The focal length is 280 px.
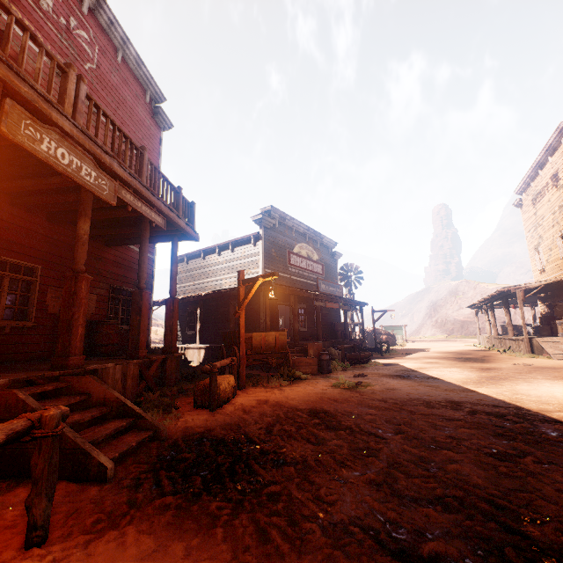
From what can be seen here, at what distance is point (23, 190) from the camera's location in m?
6.01

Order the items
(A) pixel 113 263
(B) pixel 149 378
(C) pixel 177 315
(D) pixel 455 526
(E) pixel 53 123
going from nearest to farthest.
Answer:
1. (D) pixel 455 526
2. (E) pixel 53 123
3. (B) pixel 149 378
4. (C) pixel 177 315
5. (A) pixel 113 263

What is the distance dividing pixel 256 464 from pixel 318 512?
3.44ft

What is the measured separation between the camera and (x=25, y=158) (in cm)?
528

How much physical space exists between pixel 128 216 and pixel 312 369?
7730 millimetres

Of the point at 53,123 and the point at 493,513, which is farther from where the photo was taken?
the point at 53,123

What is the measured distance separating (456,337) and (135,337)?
190 feet

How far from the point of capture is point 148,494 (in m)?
2.71

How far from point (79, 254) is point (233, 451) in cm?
440

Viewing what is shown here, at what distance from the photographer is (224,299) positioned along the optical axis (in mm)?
17000

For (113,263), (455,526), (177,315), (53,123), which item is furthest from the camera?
(113,263)

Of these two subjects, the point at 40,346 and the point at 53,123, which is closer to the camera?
the point at 53,123

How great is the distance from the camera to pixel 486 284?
59.2 metres

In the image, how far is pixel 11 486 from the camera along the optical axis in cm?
290

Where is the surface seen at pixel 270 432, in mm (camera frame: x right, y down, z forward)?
(-170, 2332, 4352)

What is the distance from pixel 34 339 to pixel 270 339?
6.07 metres

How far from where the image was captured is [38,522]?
2055mm

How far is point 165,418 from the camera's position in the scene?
5094 millimetres

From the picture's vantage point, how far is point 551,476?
2824 mm

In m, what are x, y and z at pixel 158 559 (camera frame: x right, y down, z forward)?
(-0.83, 1.89, 1.91)

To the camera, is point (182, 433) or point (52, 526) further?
point (182, 433)

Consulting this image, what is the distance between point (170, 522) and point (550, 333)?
72.7 ft

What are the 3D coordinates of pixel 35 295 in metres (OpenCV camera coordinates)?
(-6.18, 0.34, 7.08)
